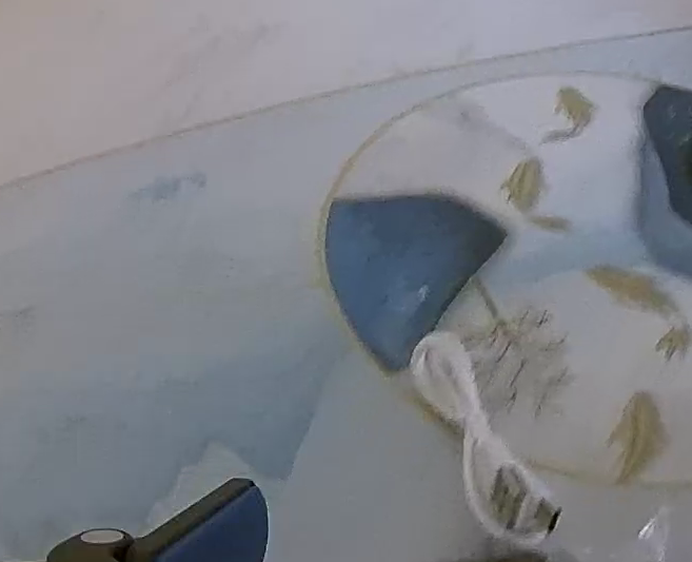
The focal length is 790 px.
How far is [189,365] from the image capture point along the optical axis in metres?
0.270

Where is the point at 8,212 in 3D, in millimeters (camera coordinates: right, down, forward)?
(-159, -32, 345)

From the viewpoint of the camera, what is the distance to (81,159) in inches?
14.54

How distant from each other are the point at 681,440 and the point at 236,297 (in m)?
0.165

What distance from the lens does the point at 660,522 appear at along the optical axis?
209 millimetres

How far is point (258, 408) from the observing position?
25.4 centimetres

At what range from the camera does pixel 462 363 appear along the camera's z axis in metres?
0.260

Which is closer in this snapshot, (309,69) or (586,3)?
(309,69)

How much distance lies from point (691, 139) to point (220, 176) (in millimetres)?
220

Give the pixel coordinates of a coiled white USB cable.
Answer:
(485, 429)

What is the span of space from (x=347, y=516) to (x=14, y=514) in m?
0.109

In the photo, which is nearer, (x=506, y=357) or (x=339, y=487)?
(x=339, y=487)

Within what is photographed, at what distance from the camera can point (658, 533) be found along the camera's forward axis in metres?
0.207

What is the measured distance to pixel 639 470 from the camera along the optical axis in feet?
0.730

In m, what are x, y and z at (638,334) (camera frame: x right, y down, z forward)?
(0.102, 0.019, 0.262)

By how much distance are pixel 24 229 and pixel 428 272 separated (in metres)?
0.183

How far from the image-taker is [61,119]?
1.303ft

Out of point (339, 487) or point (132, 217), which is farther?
point (132, 217)
